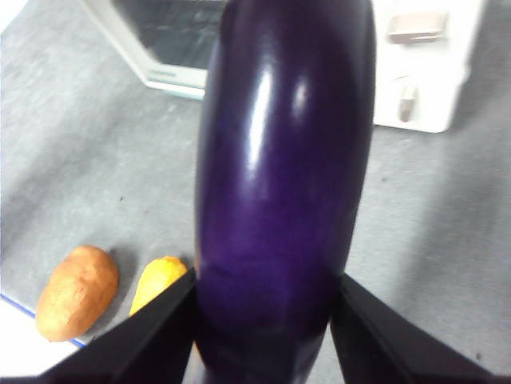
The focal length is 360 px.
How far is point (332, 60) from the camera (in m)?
0.072
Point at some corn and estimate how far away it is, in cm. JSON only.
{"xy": [157, 280], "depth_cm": 33.6}
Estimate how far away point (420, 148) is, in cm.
36.3
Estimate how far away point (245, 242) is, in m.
0.081
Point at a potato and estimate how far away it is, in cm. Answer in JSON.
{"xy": [77, 292], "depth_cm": 34.2}
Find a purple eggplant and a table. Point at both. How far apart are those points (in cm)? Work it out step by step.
Purple eggplant: at (283, 160), depth ~ 7.4 cm
Table: at (447, 241), depth ~ 31.7 cm
Difference in the image plane ~ 16.6 cm
Depth difference = 31.7 - 7.4 = 24.3 cm
Straight-line distance = sqrt(difference in the image plane**2 + depth difference**2) = sqrt(16.6**2 + 24.3**2) = 29.4 cm
